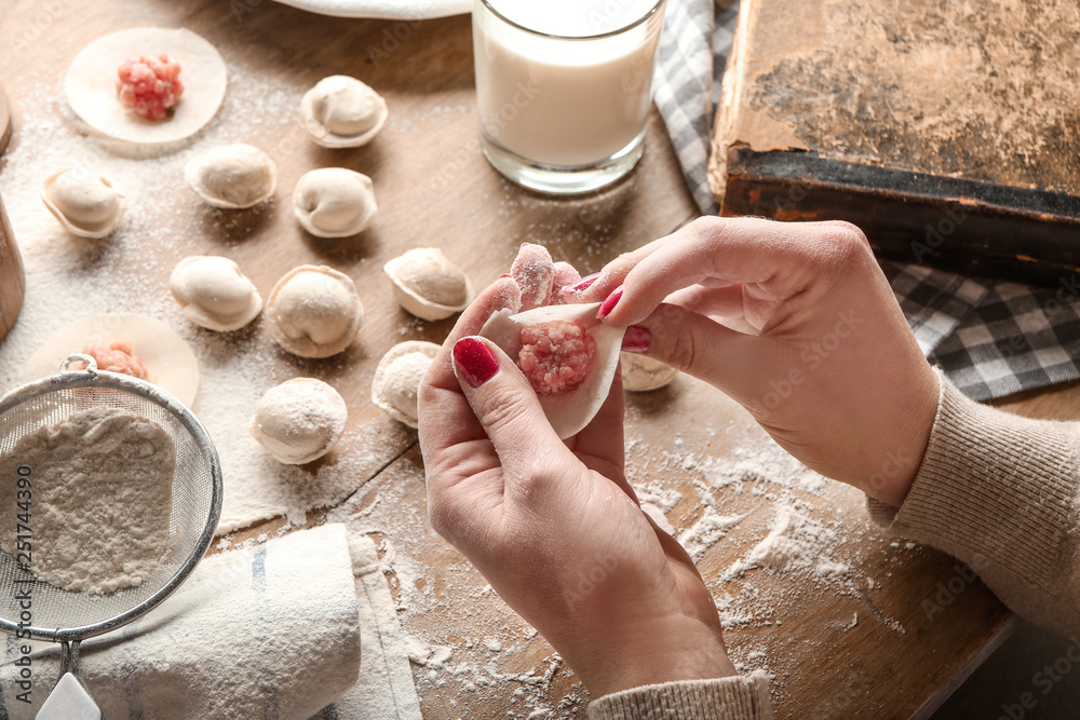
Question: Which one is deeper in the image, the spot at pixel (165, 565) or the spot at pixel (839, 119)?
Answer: The spot at pixel (839, 119)

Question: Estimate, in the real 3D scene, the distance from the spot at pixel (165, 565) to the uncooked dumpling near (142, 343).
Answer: 115 millimetres

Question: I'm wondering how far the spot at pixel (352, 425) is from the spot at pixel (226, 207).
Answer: 130 millimetres

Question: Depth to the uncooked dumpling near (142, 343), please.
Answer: 557 millimetres

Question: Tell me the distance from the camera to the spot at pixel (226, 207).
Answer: 593 millimetres

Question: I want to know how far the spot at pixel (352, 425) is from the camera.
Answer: 554 millimetres

